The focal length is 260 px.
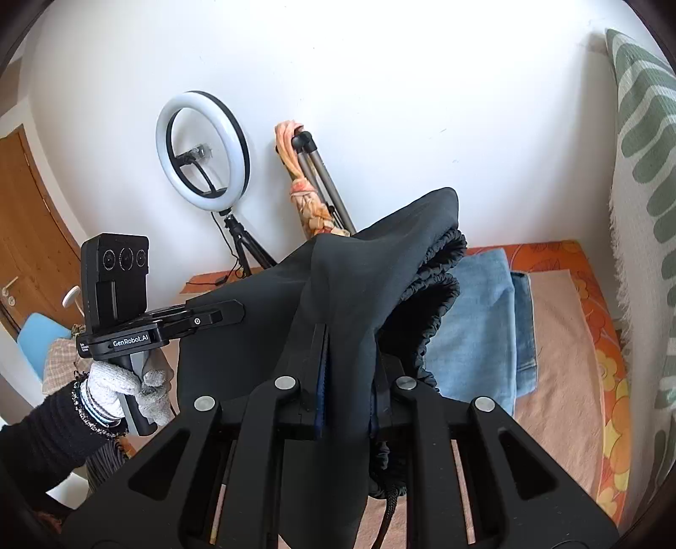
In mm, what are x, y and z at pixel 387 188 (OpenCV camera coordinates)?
(86, -142, 453)

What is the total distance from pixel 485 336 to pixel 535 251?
0.830ft

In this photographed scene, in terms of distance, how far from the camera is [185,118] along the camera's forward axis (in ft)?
1.43

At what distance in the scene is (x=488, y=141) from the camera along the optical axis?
33.1 cm

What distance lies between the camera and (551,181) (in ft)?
1.07

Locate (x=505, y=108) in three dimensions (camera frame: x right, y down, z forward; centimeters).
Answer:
(25.2, -24.2, 28.2)

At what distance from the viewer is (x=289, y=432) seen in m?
0.06

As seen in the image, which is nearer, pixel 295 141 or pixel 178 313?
pixel 178 313

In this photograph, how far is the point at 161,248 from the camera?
86.9cm

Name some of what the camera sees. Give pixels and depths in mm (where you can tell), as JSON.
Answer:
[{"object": "peach blanket", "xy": [562, 359]}, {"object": "dark grey elastic-waist pants", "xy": [338, 304], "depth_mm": 108}]

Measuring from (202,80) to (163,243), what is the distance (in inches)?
26.56

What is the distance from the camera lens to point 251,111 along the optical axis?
407mm

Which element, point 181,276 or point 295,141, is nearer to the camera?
point 295,141

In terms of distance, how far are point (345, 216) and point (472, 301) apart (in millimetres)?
262

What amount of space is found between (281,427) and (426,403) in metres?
0.04

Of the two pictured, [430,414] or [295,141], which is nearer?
[430,414]

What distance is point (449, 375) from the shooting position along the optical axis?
27.7cm

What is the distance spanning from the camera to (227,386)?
185 millimetres
